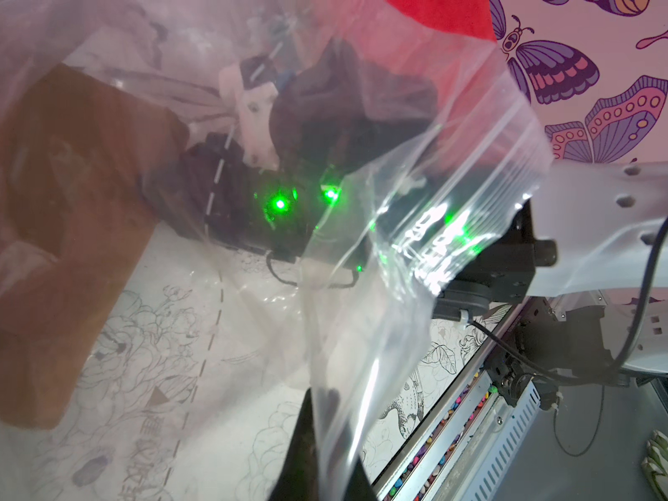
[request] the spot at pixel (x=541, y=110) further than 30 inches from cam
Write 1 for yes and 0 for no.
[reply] 0
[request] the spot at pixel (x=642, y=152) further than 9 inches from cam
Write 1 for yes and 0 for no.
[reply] 1
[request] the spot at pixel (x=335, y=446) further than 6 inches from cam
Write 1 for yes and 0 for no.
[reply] 0
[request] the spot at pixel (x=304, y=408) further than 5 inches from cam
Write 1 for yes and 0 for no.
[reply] 0
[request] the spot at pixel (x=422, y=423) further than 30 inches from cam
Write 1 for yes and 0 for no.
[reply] 0
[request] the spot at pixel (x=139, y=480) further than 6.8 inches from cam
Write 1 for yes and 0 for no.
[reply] 1
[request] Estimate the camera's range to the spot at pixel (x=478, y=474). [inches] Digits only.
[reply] 15.2
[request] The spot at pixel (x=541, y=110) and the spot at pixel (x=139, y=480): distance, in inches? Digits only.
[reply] 31.7
